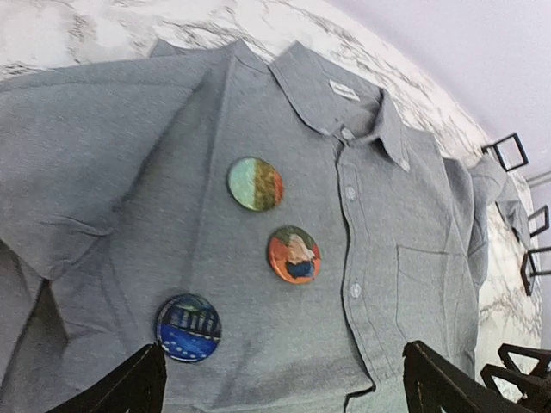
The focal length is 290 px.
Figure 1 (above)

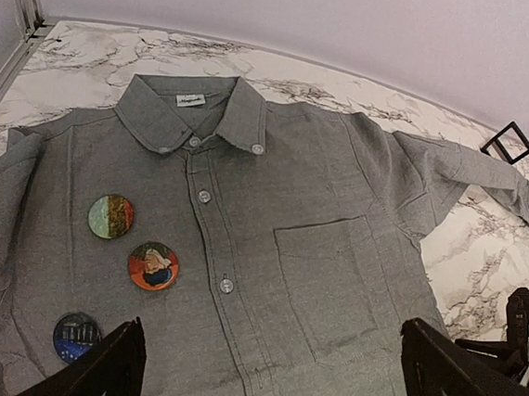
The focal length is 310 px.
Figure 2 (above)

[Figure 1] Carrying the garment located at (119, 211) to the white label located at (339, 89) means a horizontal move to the right in the frame.
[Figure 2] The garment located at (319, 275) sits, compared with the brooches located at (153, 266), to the right in the photo.
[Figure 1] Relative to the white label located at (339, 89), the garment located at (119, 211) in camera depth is closer.
